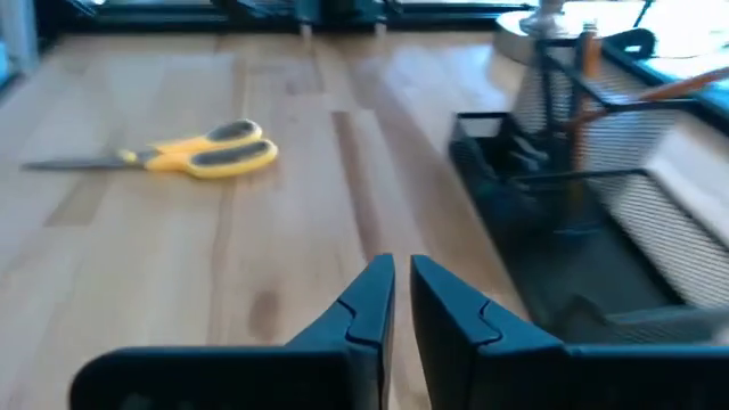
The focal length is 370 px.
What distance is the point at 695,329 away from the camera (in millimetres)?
194

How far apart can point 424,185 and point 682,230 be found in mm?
172

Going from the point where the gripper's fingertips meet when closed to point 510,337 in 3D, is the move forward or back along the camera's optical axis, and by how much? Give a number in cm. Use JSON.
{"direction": "back", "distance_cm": 4.9}

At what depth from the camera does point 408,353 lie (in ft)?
0.665

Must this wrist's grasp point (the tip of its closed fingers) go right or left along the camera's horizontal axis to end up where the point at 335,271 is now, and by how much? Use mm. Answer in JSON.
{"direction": "left", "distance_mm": 34}

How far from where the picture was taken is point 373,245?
10.07 inches

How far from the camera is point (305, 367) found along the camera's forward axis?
0.111 ft

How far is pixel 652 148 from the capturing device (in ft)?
0.785

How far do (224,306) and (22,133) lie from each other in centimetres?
27.2

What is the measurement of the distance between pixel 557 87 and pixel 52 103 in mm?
456

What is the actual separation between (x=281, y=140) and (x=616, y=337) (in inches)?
11.21

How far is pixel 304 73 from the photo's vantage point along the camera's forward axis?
43.8cm

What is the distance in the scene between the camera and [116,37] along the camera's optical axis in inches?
18.74

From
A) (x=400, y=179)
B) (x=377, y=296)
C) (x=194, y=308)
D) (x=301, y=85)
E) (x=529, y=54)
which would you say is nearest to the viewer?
(x=377, y=296)

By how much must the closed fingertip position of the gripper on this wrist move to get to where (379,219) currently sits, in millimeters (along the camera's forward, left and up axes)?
(165, 5, 9)

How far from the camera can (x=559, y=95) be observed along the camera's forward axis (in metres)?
0.266

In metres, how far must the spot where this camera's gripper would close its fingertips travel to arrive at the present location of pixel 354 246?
0.147

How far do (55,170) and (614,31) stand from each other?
0.676 metres

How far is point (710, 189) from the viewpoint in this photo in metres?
0.322

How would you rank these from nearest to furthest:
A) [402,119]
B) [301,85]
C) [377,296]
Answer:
[377,296], [402,119], [301,85]

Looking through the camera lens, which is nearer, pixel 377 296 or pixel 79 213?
pixel 377 296

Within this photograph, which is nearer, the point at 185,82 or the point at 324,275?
the point at 324,275

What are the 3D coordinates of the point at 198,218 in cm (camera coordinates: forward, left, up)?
(26.4, 12.4, -0.8)

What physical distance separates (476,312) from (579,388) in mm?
33

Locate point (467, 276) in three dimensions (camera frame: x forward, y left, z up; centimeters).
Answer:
(24.1, -6.2, -4.5)

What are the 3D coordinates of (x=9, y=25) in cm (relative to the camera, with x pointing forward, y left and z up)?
(39.9, 39.2, 19.5)
